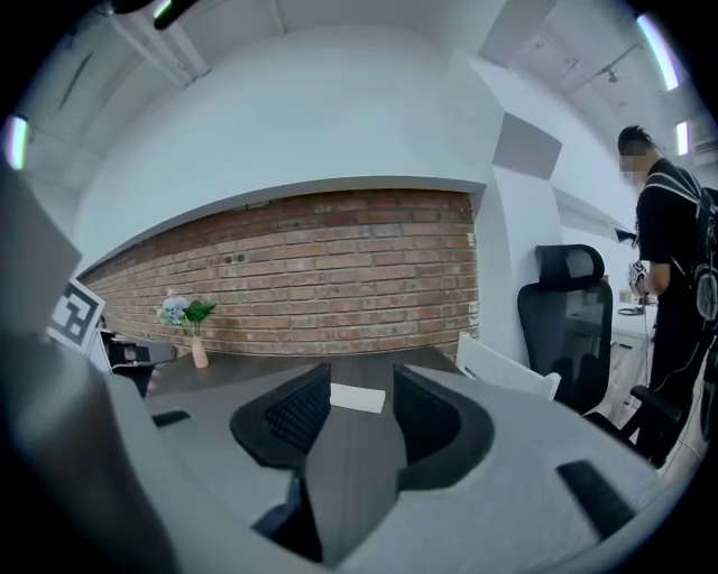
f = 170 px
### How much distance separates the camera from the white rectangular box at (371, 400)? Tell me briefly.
It's roughly 14.0 in from the lens.

